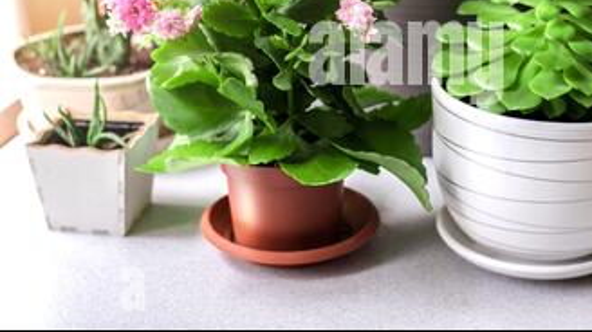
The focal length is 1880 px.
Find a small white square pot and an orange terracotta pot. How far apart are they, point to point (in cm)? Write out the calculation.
Small white square pot: pixel (94, 181), depth ≈ 125.1 cm
Orange terracotta pot: pixel (282, 210), depth ≈ 121.7 cm
Gap in the image plane ≈ 12.8 cm
Depth gap = 125.1 − 121.7 = 3.4 cm
Straight-line distance = √(gap in the image plane² + depth gap²) = √(12.8² + 3.4²) = 13.2 cm
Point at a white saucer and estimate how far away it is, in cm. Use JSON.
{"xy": [535, 266], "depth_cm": 120.1}
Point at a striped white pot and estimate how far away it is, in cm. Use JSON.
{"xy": [544, 177], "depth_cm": 116.9}
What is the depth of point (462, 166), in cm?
119.5
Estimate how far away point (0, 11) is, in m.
1.489
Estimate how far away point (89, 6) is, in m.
1.402
